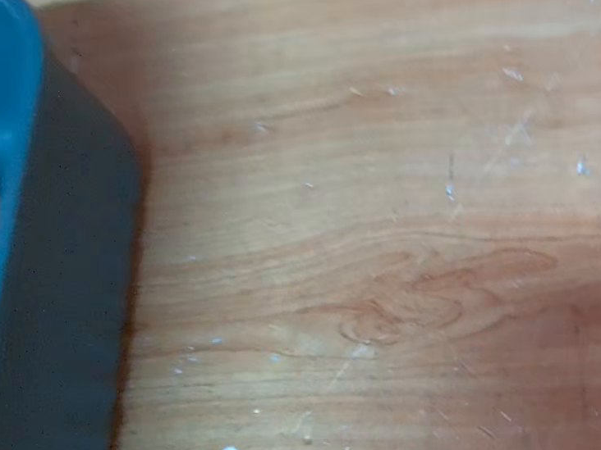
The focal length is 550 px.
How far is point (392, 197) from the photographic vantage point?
219 millimetres

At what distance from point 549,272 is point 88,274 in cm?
16.3

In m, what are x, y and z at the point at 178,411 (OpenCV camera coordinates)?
(-0.043, 0.065, 0.219)

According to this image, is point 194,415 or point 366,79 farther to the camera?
point 366,79

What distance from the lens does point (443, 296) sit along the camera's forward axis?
19.4cm

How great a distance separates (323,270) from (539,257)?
8.2 centimetres

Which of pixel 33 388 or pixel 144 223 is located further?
pixel 144 223

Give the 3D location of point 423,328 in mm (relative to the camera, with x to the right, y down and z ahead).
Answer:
(43, 34, 192)

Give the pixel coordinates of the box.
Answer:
(36, 388)

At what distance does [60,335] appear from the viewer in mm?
208

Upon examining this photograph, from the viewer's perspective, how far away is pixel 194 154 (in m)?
0.266

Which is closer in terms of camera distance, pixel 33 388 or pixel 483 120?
pixel 33 388

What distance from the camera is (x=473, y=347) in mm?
182

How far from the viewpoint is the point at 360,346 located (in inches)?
7.86

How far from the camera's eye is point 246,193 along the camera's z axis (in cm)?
24.7

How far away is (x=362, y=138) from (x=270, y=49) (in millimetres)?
66

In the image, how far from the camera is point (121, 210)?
0.249m

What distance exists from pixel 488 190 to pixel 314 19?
0.382 feet
